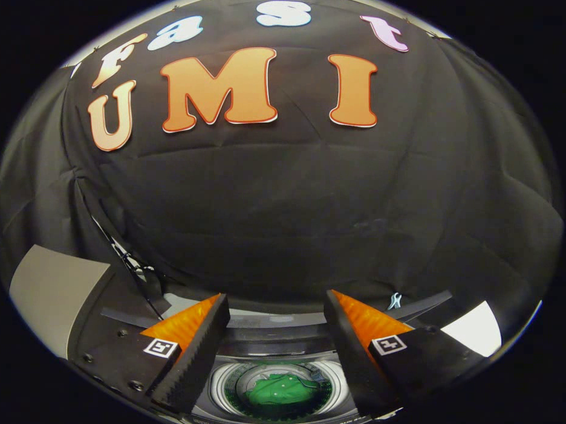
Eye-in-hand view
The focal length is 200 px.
Seen from the camera, the spot at pixel x=200, y=264 lies further off than the spot at pixel x=161, y=342 by about 80.7 cm.
The camera is separated from the spot at pixel x=150, y=310 by 83.6 cm.
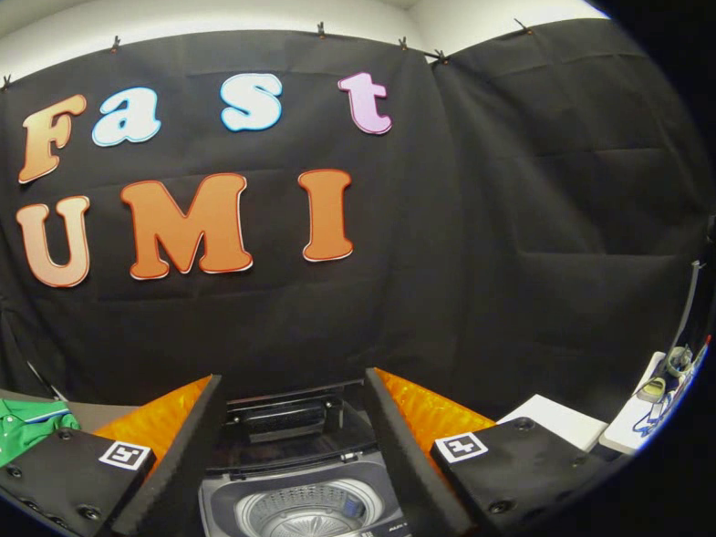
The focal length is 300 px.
Seen from the camera, the spot at pixel x=441, y=134 lies further off than the spot at pixel x=295, y=244 by about 15.3 cm.
The camera is separated from the spot at pixel x=513, y=247 by 95.8 cm.
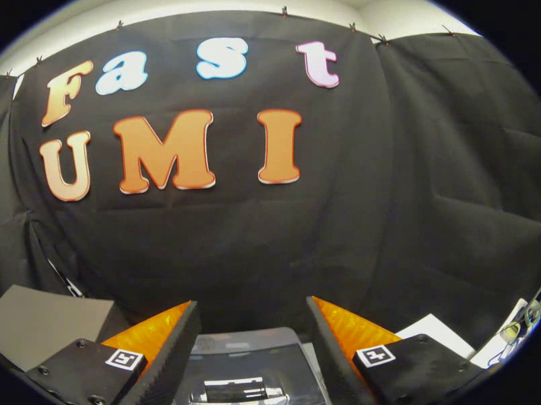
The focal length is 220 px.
Seen from the camera, the spot at pixel x=404, y=155 lies further off than the washing machine @ x=247, y=383 by about 49.5 cm.
The camera is separated from the spot at pixel x=383, y=183 by 91.1 cm.
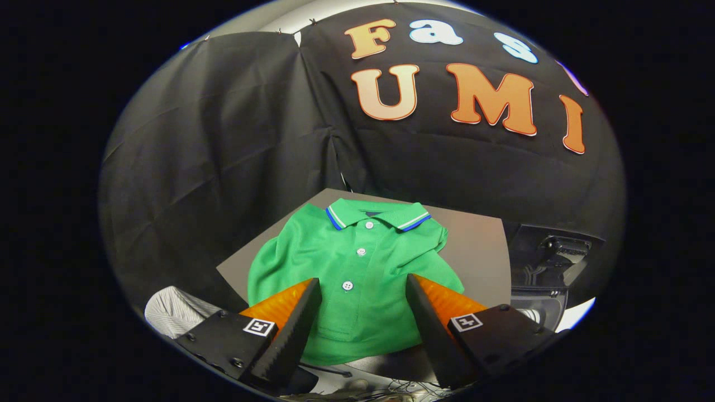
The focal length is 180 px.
Seen from the camera, the grey board @ x=480, y=245 lies further off than the spot at pixel x=280, y=275 by about 5.3 cm.
The camera is separated from the small square black-and-white marker @ x=260, y=327 by 6.0 cm.
